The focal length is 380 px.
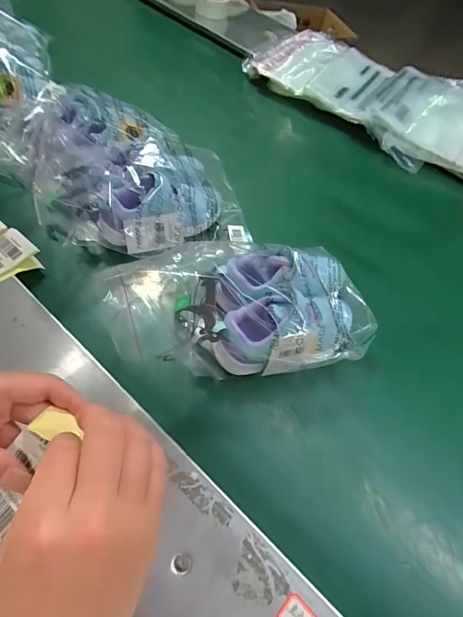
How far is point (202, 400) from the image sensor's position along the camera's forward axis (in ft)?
1.388

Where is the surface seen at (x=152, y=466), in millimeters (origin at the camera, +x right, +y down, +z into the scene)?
(-46, 92, 223)

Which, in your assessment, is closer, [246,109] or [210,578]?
[210,578]

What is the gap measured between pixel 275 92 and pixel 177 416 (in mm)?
769

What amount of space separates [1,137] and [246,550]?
61.7 centimetres

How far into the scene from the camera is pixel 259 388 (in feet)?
1.466

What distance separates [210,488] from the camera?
35.2cm

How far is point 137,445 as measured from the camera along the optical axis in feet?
0.711

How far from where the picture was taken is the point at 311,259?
1.587 feet

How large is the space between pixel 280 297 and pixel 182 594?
0.951 ft

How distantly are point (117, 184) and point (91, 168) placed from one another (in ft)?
0.153

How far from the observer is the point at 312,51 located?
86.3 centimetres

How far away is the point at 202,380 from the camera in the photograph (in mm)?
433

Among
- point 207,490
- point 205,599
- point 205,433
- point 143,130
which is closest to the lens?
point 205,599

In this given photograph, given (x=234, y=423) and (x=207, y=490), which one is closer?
(x=207, y=490)

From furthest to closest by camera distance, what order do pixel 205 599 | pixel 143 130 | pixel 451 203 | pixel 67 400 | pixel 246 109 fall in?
pixel 246 109, pixel 451 203, pixel 143 130, pixel 205 599, pixel 67 400

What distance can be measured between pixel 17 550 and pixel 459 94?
1018 mm

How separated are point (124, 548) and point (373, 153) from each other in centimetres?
78.2

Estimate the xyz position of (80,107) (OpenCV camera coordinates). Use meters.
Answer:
(-0.231, -0.309, 0.591)

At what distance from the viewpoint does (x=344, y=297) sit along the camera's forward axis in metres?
0.514

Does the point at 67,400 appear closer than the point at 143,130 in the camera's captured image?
Yes

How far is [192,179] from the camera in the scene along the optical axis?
570mm

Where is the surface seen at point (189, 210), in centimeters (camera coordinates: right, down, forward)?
(-5.9, -13.9, 54.7)
